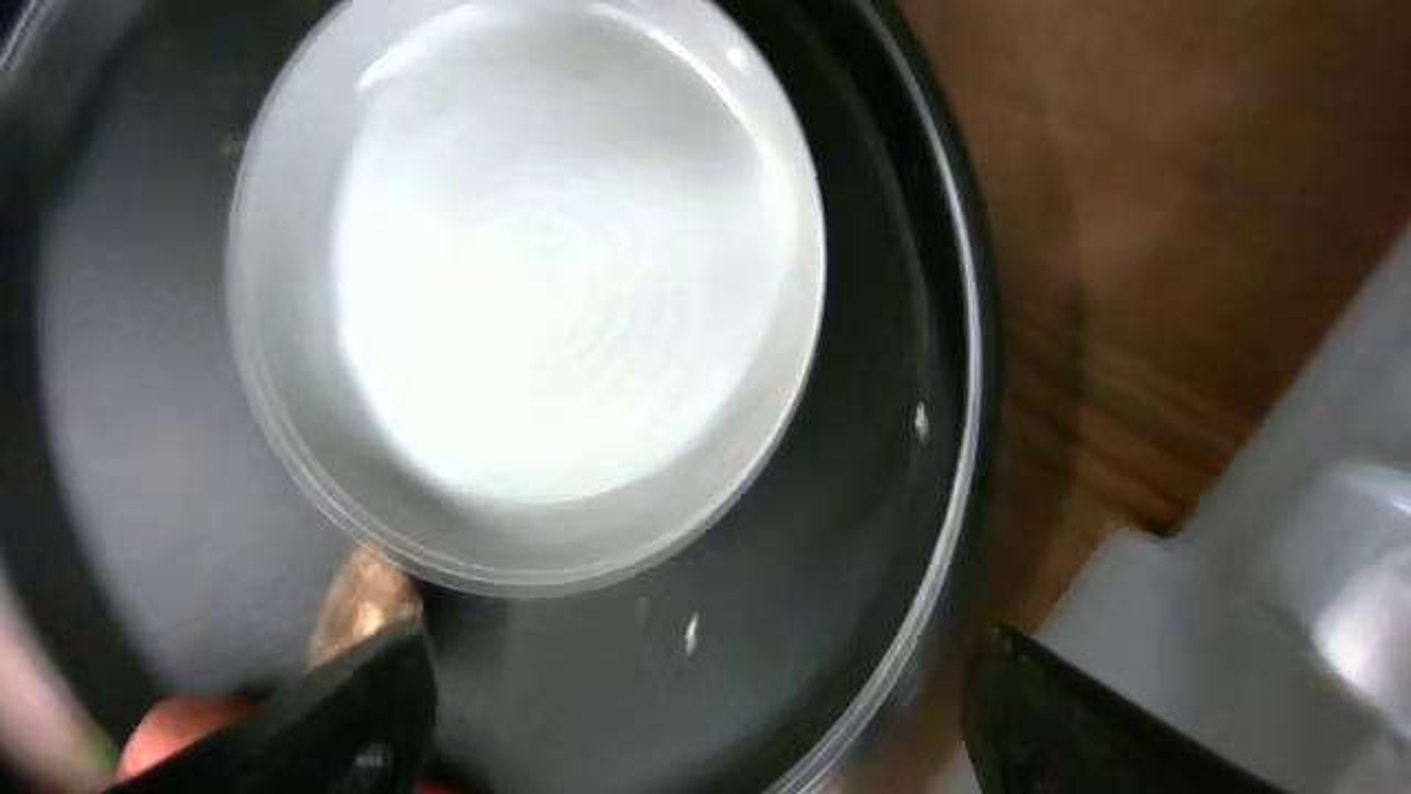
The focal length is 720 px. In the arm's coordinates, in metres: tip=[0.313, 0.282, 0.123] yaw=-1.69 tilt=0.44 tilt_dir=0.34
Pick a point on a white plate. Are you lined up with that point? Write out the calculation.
White plate: at (525, 217)
Going straight down, the gripper lands at: (786, 499)
Error right in the picture ≈ -0.081 m
Error up in the picture ≈ 0.085 m
Picture right, in the arm's axes = (cos(yaw), sin(yaw)) = (cos(-1.69), sin(-1.69)) = (-0.119, -0.993)
Picture up, in the arm's axes = (-sin(yaw), cos(yaw)) = (0.993, -0.119)
Move = error right × picture right + error up × picture up = -0.081 × (-0.119, -0.993) + 0.085 × (0.993, -0.119) = (0.094, 0.070) m
New position = tip + move = (0.313, 0.282) + (0.094, 0.070) = (0.407, 0.352) m
Distance to move = √(0.094² + 0.070²) = 0.117 m
Lined up (within 0.02 m)? 0.117 ≥ 0.02, so no
